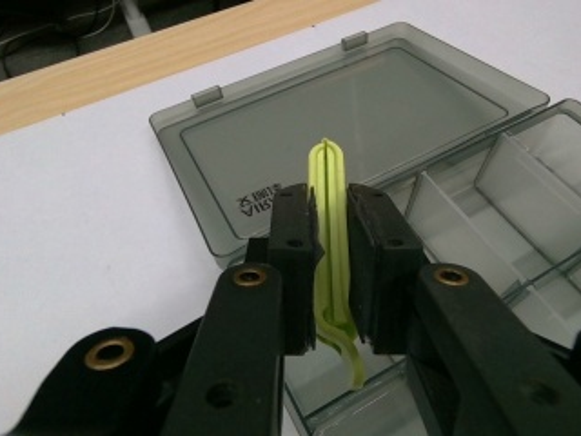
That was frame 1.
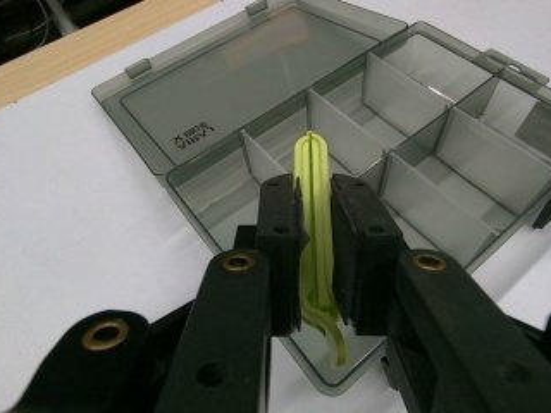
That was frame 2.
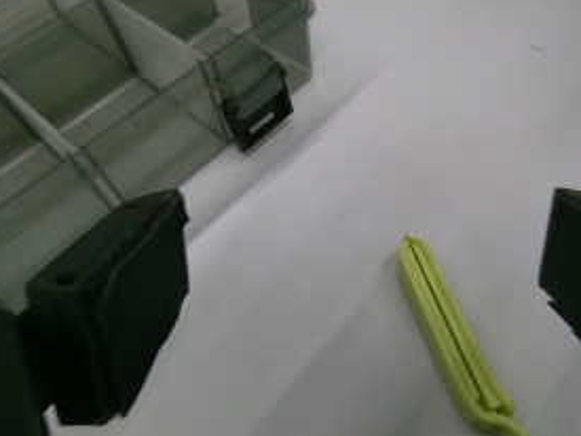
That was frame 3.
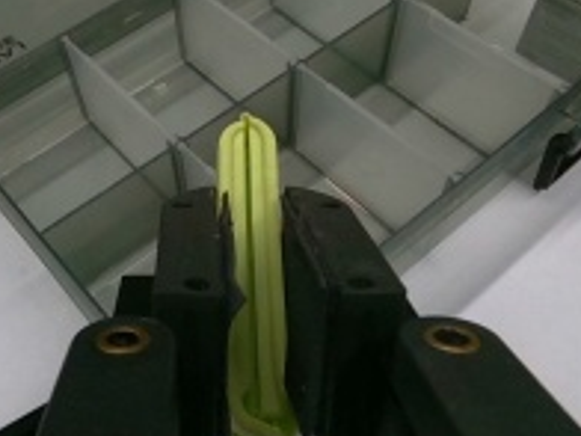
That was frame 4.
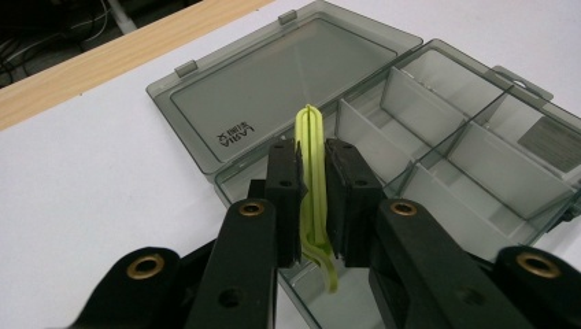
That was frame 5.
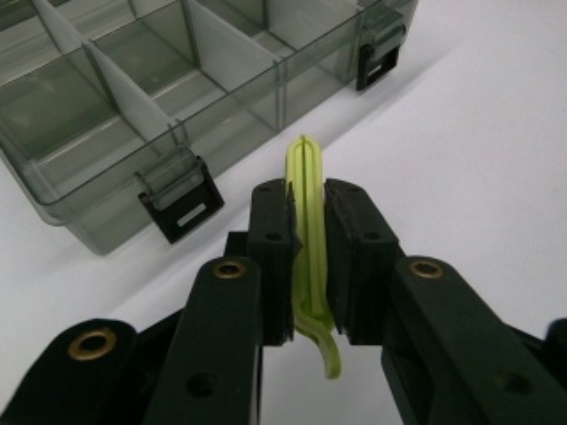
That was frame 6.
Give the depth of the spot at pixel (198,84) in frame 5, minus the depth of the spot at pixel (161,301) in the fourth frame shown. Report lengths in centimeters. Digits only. 18.5
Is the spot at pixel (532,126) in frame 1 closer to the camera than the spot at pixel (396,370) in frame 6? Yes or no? No
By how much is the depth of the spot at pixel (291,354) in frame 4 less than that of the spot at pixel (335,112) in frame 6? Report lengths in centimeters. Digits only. 9.7
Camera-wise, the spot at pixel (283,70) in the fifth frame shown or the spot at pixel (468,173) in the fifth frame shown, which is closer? spot at pixel (468,173) in the fifth frame shown
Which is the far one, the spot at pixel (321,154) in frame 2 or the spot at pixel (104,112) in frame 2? spot at pixel (104,112) in frame 2
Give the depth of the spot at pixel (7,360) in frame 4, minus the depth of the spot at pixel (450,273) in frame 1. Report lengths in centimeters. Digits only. 11.4
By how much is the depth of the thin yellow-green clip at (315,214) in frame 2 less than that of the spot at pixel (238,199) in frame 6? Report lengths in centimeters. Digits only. 6.6
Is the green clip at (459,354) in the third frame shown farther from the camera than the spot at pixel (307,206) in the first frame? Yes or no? Yes
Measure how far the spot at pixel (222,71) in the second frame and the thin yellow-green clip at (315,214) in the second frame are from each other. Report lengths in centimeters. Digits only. 22.5
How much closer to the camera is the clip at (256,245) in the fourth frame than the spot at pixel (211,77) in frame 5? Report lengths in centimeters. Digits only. 16.6
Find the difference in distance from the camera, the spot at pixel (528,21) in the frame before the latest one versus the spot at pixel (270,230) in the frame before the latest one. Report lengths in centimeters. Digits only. 22.3
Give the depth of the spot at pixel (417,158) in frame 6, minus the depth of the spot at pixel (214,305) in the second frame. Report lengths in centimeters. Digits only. 11.4
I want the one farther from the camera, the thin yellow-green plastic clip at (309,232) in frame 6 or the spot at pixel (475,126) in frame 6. spot at pixel (475,126) in frame 6
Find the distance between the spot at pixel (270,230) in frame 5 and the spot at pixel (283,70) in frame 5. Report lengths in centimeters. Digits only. 22.6
